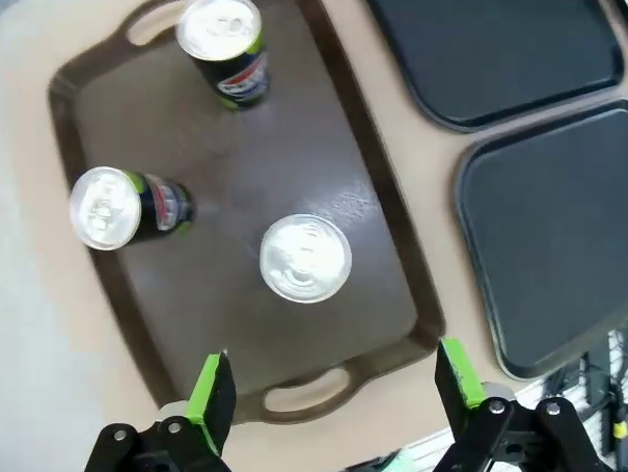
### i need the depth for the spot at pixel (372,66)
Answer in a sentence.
From the lens, the spot at pixel (372,66) is about 33.0 cm away.

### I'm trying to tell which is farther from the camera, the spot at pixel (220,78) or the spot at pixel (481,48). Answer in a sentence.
Between the spot at pixel (481,48) and the spot at pixel (220,78), the one that lies farther from the camera is the spot at pixel (481,48).

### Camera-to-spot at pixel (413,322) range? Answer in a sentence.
The estimated depth of the spot at pixel (413,322) from the camera is 34.6 cm.

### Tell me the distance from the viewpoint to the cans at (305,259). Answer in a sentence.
The z-distance from the camera to the cans at (305,259) is 21.6 cm.

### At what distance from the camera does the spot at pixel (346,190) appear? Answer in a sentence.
The depth of the spot at pixel (346,190) is 33.5 cm.

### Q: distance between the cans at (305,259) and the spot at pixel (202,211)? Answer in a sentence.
The real-world distance between the cans at (305,259) and the spot at pixel (202,211) is approximately 15.4 cm.

